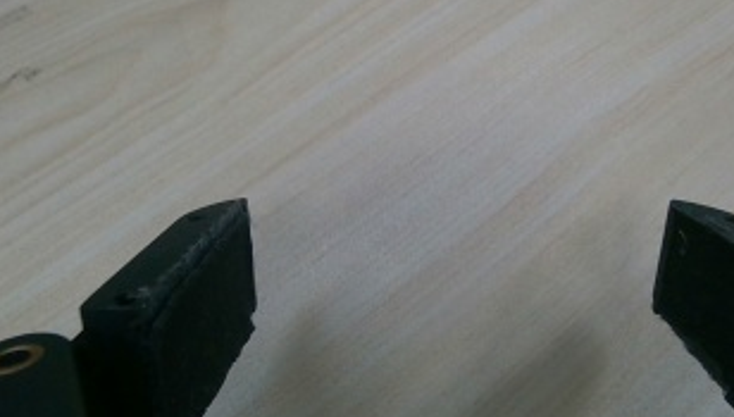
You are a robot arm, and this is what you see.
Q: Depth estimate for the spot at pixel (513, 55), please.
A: It's 14.8 cm away.
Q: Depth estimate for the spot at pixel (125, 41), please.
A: It's 16.1 cm away.
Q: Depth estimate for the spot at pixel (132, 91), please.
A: It's 15.3 cm away.
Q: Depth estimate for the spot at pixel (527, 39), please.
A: It's 15.0 cm away.
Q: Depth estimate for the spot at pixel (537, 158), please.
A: It's 13.3 cm away.
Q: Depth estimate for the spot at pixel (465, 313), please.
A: It's 11.8 cm away.
